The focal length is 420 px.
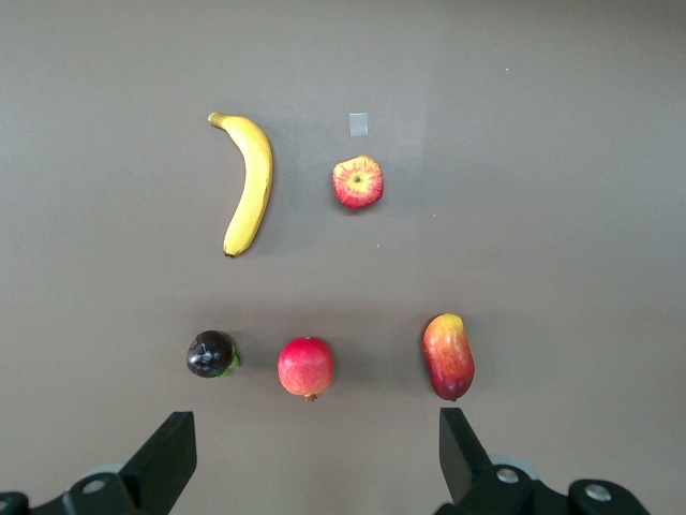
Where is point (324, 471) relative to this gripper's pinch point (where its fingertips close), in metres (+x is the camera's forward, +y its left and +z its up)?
(0.460, 0.023, -0.254)

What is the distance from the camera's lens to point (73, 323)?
585mm

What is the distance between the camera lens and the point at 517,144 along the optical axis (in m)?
0.57

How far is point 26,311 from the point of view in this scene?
0.58m

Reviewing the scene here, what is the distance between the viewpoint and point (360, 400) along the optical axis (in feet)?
2.01

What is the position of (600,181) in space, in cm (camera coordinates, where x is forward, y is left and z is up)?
(58.3, -36.0, 11.4)

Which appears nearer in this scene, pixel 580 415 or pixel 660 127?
pixel 660 127

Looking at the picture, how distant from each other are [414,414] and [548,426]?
207 mm

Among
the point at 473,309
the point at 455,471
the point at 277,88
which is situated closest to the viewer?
the point at 455,471

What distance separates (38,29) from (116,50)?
0.327 ft

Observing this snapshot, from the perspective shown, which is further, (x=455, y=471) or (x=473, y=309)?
(x=473, y=309)

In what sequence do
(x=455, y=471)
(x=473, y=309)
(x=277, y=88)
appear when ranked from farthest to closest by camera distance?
(x=473, y=309) > (x=277, y=88) > (x=455, y=471)

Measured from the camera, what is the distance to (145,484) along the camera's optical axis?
0.375ft

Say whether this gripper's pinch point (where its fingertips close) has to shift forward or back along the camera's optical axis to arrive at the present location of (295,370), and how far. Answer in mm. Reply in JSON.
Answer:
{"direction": "forward", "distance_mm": 370}

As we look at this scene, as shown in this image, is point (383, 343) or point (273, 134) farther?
point (383, 343)

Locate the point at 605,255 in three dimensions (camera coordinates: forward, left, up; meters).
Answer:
(0.596, -0.374, 0.009)

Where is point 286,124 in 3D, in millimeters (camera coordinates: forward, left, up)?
(562, 81, 186)

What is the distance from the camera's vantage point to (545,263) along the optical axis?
595 mm

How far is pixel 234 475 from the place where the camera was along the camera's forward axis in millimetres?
620

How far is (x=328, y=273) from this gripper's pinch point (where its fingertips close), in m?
0.43

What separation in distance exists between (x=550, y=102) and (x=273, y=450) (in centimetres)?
63.6

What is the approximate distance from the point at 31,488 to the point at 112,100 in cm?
57.6

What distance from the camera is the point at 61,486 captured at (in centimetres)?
61.4

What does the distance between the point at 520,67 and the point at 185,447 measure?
60.7cm

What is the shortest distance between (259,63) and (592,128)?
0.47 meters

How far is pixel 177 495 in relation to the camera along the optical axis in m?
0.14

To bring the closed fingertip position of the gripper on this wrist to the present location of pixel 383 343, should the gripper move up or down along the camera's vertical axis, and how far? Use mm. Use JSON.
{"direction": "down", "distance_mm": 56}
